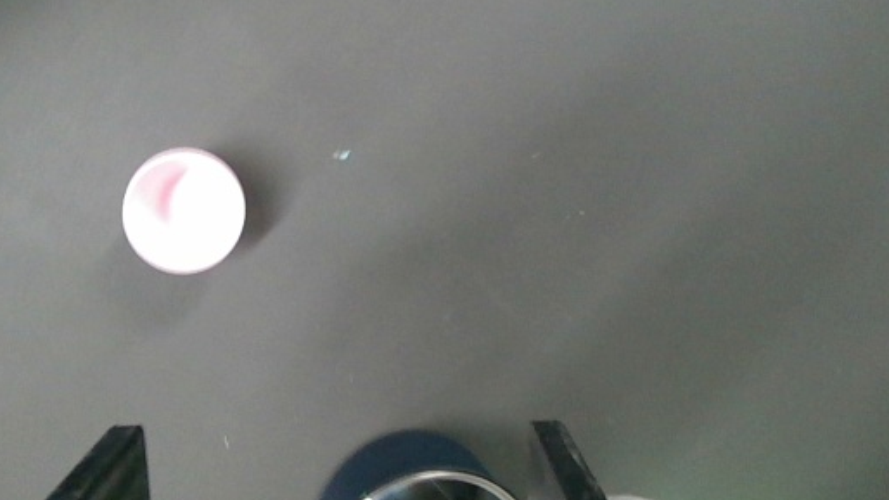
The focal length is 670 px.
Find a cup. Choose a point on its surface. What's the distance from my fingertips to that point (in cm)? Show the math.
Where the fingertips would meet: at (340, 468), depth ≈ 16.4 cm
Cup: at (185, 211), depth ≈ 50.4 cm
Forward = object depth − fingertip depth = 50.4 − 16.4 = 34.0 cm
Right of the fingertips ≈ -13.8 cm
Down from the fingertips ≈ -6.4 cm
Total distance = √(forward² + right² + down²) = √(34.0² + (-13.8)² + (-6.4)²) = 37.2 cm
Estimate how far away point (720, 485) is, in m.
0.63
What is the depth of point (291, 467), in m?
0.55
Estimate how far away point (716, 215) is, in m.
0.60
